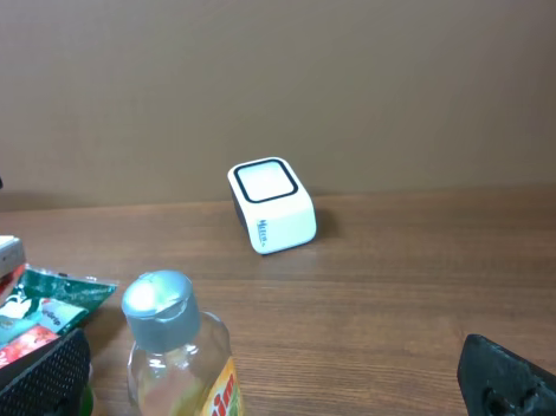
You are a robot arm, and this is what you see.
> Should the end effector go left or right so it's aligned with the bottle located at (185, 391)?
Left.
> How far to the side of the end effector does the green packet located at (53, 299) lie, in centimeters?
Left: 22 centimeters.
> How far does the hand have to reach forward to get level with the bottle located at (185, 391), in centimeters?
5 centimeters.
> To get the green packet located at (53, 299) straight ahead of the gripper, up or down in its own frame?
Down.
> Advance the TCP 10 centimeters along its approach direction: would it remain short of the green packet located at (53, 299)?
Yep.
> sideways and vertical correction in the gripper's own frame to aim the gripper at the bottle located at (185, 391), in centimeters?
Left: 4 centimeters; down: 8 centimeters.
